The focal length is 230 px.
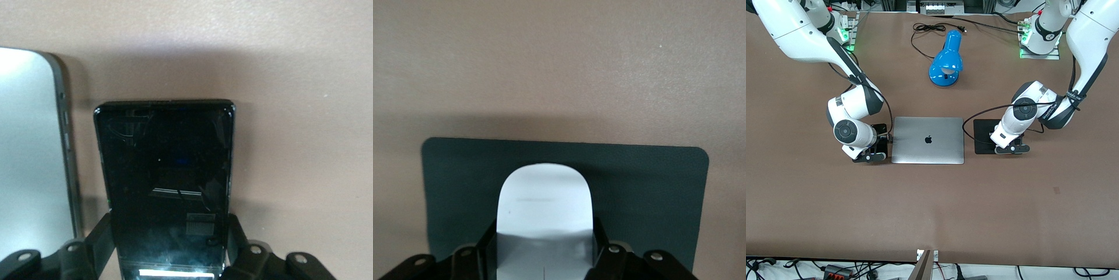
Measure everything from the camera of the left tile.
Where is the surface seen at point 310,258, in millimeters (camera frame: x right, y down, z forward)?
(55, 52, 100)

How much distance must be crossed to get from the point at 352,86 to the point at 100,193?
157mm

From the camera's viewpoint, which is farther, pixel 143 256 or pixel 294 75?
pixel 143 256

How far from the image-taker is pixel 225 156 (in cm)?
11.6

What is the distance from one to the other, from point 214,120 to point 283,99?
1.60 inches

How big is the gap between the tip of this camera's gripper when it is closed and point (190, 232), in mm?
33

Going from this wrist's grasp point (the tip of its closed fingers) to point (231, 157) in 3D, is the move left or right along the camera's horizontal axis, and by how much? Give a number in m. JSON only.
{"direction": "right", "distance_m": 0.033}

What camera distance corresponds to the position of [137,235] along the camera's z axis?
0.447 feet

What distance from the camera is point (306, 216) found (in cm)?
14.3

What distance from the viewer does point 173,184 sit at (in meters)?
0.12

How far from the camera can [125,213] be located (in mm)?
131

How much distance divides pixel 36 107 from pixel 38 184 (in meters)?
0.05

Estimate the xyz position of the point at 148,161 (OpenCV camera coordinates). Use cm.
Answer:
(-2.1, 1.1, 11.7)

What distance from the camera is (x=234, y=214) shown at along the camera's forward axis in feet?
0.48

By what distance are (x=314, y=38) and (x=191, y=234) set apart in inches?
4.86

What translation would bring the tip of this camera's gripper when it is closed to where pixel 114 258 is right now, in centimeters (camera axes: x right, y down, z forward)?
(-4.4, 2.8, 0.2)

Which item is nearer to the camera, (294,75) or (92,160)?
(294,75)

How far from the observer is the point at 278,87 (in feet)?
0.38

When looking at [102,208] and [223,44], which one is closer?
[223,44]

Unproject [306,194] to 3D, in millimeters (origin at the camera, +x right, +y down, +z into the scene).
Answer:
(73, 33, 137)

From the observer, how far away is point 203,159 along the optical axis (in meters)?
0.12

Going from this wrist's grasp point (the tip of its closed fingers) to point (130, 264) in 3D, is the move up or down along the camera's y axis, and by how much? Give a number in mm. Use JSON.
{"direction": "down", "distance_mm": 20}

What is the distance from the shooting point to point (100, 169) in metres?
0.14

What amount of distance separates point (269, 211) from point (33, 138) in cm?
14.7

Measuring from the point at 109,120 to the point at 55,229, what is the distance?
94 mm
